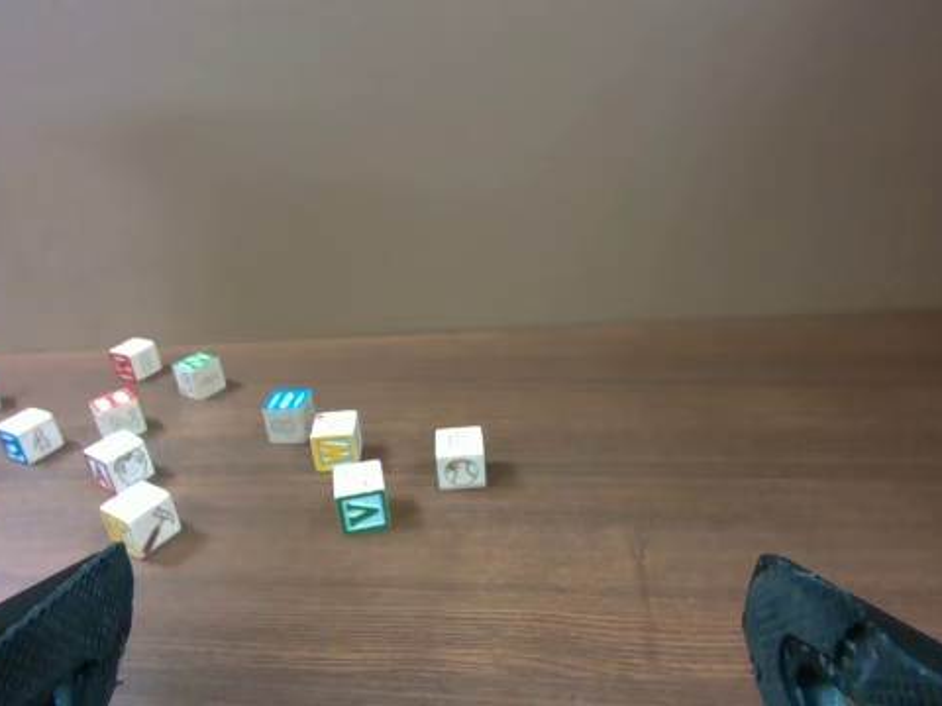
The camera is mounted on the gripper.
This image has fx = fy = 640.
What's the real length of the green-faced cube @ <360, 497>, longest dimension? I need it in millimetres. Digits only.
40
Please work out how wide the green-faced cube @ <360, 497> is. I need it in millimetres. Digits only.
28
